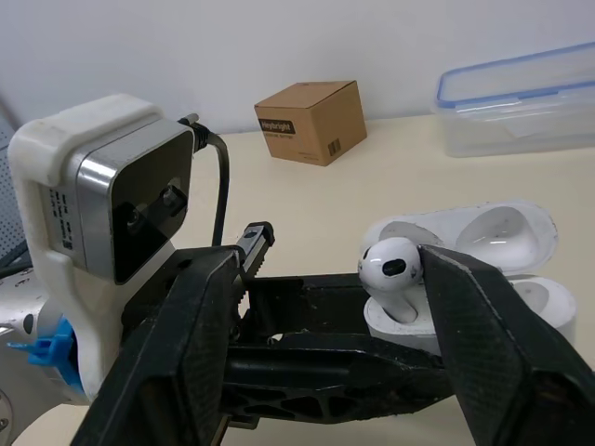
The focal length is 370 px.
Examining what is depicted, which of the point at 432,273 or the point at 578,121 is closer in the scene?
the point at 432,273

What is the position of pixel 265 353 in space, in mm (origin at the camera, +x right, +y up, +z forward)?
(-9, -35, 99)

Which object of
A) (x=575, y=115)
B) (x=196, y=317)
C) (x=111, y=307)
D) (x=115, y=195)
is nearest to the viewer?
(x=196, y=317)

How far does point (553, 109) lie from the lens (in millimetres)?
362

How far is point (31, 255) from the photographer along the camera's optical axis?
97mm

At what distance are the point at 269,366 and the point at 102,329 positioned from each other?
0.054 meters

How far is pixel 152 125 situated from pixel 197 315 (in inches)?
2.51

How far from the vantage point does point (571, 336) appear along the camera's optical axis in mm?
81

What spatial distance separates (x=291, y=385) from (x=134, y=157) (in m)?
0.070

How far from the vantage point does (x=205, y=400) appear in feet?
0.226

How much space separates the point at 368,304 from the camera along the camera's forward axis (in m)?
0.106

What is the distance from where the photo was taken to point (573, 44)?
1.462ft

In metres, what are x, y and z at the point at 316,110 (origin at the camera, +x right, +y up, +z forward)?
(0.025, 0.158, 0.498)

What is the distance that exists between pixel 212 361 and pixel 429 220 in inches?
2.70

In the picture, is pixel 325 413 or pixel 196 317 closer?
pixel 196 317

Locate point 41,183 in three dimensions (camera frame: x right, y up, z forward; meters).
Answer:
(-0.062, 0.010, 0.087)

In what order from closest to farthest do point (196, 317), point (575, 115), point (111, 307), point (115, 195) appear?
point (196, 317), point (115, 195), point (111, 307), point (575, 115)

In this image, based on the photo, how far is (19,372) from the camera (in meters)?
0.131

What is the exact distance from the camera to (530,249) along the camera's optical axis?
0.093 m

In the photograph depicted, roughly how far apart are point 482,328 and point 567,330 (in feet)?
0.089

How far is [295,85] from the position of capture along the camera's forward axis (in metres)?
0.601

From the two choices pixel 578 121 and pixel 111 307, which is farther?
pixel 578 121

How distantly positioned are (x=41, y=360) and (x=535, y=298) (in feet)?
0.499
